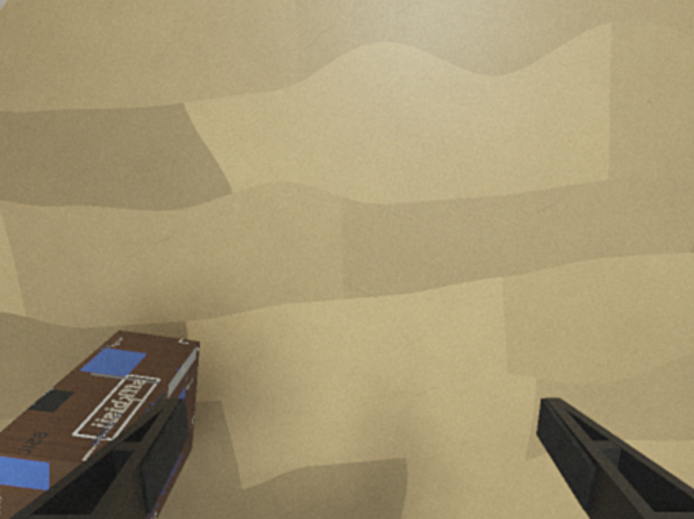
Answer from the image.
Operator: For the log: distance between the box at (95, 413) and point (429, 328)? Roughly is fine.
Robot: 0.15 m.
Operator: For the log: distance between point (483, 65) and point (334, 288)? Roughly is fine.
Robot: 0.12 m.
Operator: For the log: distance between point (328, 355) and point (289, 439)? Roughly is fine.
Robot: 0.05 m.
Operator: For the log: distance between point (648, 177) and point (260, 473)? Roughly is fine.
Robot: 0.24 m.
